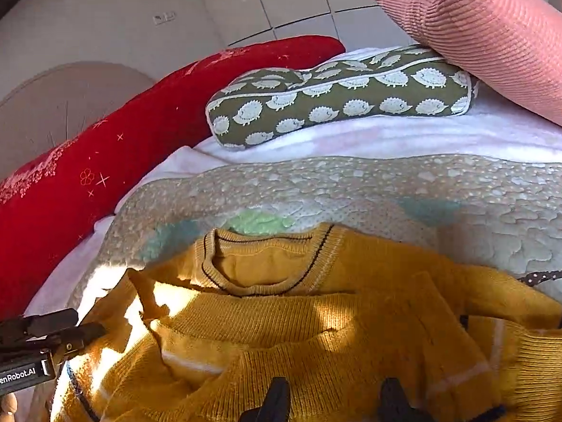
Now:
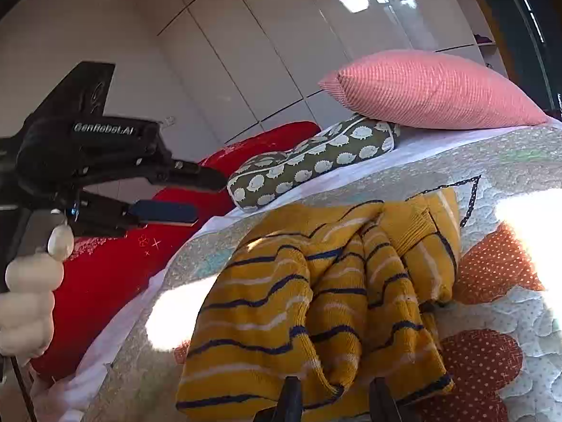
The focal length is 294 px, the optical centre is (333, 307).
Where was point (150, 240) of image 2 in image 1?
[95, 176]
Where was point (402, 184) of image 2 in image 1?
[513, 221]
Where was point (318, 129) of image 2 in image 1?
[343, 49]
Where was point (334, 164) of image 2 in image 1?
[375, 109]
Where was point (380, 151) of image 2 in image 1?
[447, 111]
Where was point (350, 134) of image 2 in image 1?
[411, 74]
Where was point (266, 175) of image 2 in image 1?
[266, 103]
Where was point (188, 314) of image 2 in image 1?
hidden
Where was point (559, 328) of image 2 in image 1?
out of view
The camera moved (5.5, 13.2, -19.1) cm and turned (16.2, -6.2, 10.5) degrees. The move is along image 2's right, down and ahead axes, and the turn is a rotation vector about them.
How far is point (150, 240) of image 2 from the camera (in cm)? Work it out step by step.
Match in image 1: (95, 176)
Lens distortion: too large to triangulate
Depth ≈ 66.1 cm
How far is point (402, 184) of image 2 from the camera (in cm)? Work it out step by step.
Match in image 1: (513, 221)
Lens distortion: too large to triangulate
Depth ≈ 38.3 cm
